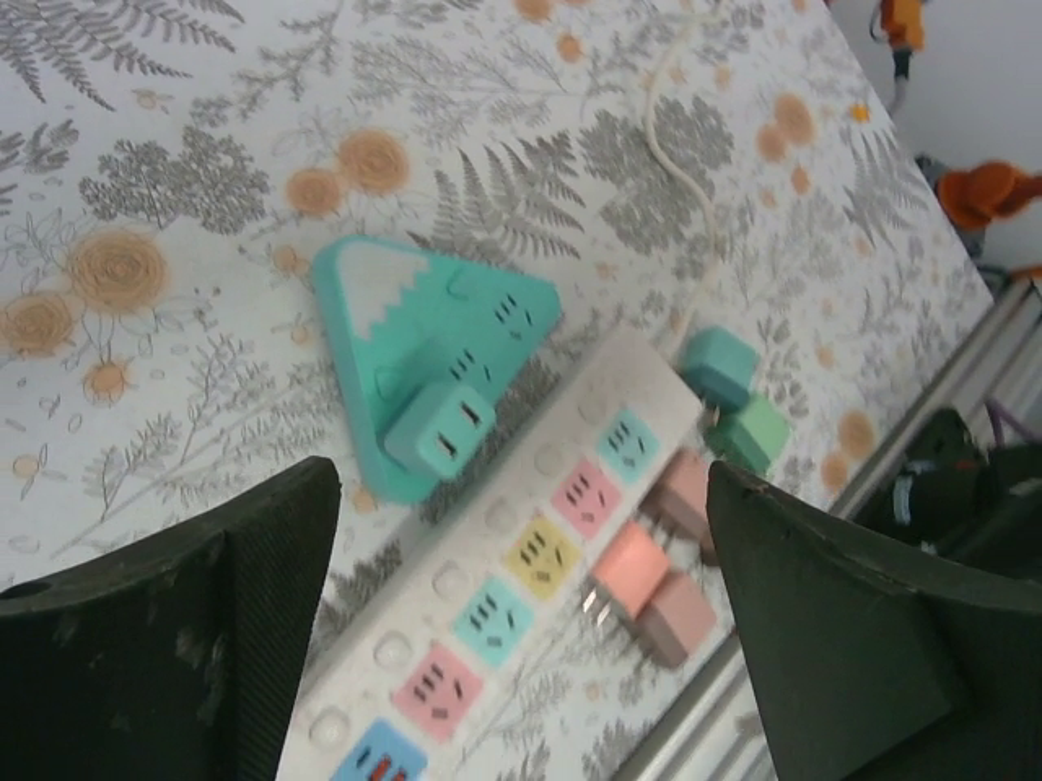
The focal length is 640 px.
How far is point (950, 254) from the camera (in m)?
0.591
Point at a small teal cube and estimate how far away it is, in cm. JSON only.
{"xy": [443, 430], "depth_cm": 27.7}
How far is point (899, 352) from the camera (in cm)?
53.7
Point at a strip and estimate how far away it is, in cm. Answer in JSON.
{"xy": [521, 604], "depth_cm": 33.2}
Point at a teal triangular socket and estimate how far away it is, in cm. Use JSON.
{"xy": [432, 326], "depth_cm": 32.4}
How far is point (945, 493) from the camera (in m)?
0.459
